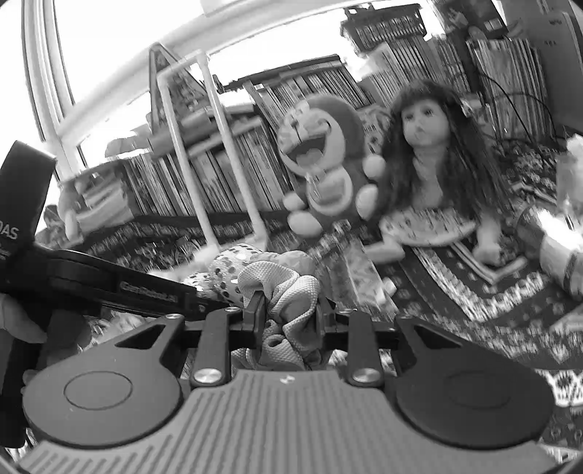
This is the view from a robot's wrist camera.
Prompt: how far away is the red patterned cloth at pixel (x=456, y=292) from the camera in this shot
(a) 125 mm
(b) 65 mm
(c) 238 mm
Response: (c)

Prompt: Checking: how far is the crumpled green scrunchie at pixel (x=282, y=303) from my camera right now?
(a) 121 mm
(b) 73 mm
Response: (a)

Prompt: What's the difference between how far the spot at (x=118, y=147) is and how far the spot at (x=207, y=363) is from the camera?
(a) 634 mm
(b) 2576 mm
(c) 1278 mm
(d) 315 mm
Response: (a)

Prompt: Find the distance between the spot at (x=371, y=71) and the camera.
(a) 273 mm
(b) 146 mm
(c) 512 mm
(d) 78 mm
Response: (c)

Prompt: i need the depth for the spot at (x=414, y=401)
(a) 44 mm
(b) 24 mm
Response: (a)

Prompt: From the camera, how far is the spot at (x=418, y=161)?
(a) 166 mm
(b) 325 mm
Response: (b)

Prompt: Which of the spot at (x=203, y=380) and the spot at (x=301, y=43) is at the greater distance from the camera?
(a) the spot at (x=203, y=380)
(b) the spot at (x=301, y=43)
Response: (b)

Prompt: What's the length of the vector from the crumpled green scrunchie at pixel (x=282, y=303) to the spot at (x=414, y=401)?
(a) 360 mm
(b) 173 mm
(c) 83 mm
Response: (c)

